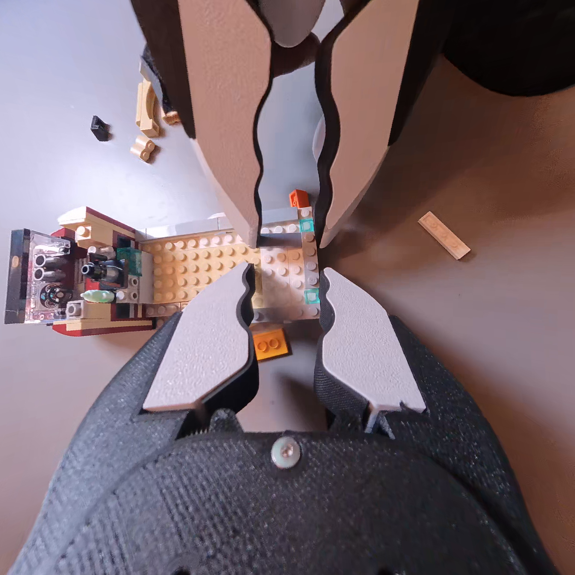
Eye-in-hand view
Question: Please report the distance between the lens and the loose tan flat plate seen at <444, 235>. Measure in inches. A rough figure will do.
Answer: 6

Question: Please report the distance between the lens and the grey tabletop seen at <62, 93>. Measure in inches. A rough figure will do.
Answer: 8

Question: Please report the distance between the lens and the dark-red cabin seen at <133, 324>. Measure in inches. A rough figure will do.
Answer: 6

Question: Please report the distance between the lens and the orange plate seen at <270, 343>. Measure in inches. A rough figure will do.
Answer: 6

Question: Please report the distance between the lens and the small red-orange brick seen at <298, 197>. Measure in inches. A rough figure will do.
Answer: 6

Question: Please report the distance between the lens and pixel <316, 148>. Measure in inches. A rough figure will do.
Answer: 6

